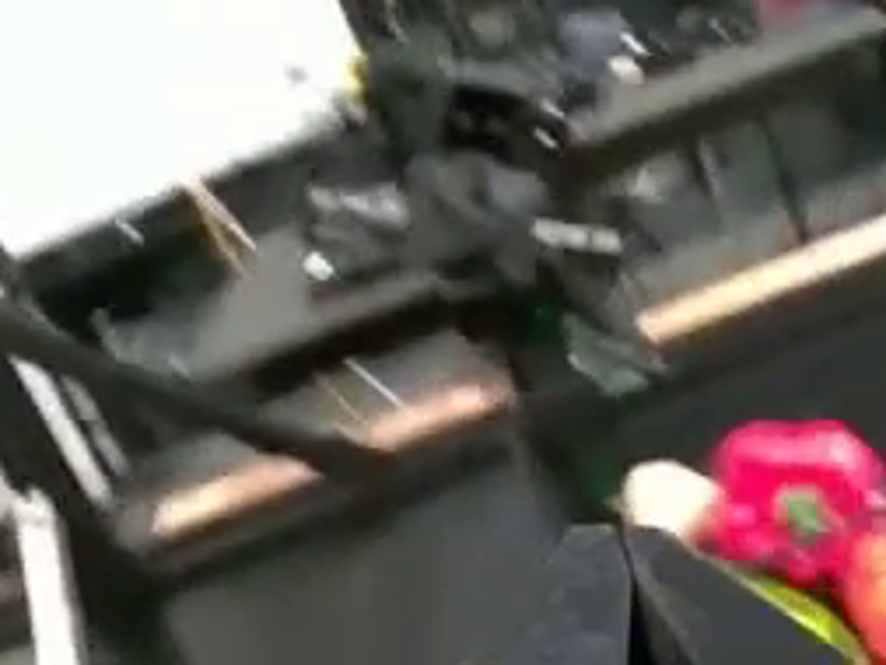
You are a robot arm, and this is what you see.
### How far should the jaws open to grab the red pepper seen at [800, 477]?
A. 0.139 m
B. 0.033 m
C. 0.282 m
D. 0.068 m
D. 0.068 m

